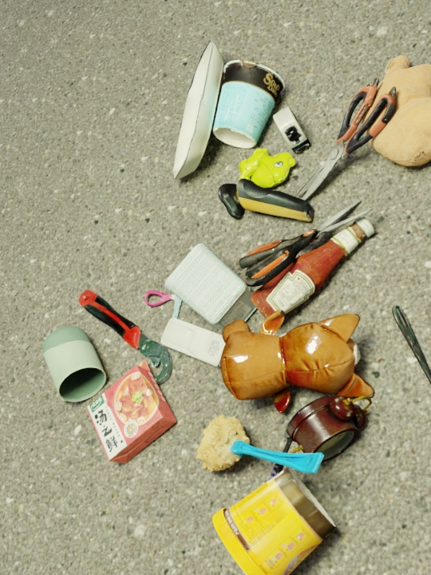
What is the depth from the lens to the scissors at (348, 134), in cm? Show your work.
Opposite edges: (392, 88), (306, 199)
Real span across the view ≈ 21.5 cm
Span in pixels = √((392 − 306)² + (199 − 88)²) = 140 px
Focal length ≈ 730 px
Distance from the camera = focal length × real span / span in pixels = 730 × 21.5 / 140 = 112.1 cm
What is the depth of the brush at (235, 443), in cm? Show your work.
Opposite edges: (205, 428), (315, 473)
Real span across the view ≈ 15.5 cm
Span in pixels = √((315 − 205)² + (473 − 428)²) = 119 px
Distance from the camera = focal length × real span / span in pixels = 730 × 15.5 / 119 = 95.1 cm
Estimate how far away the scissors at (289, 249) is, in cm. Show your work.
Opposite edges: (244, 280), (360, 201)
Real span across the view ≈ 21.0 cm
Span in pixels = √((360 − 244)² + (280 − 201)²) = 140 px
Distance from the camera = focal length × real span / span in pixels = 730 × 21.0 / 140 = 109.5 cm
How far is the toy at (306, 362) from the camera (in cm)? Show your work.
Opposite edges: (220, 361), (358, 361)
Real span across the view ≈ 18.9 cm
Span in pixels = 358 − 220 = 138 px
Distance from the camera = focal length × real span / span in pixels = 730 × 18.9 / 138 = 100.0 cm
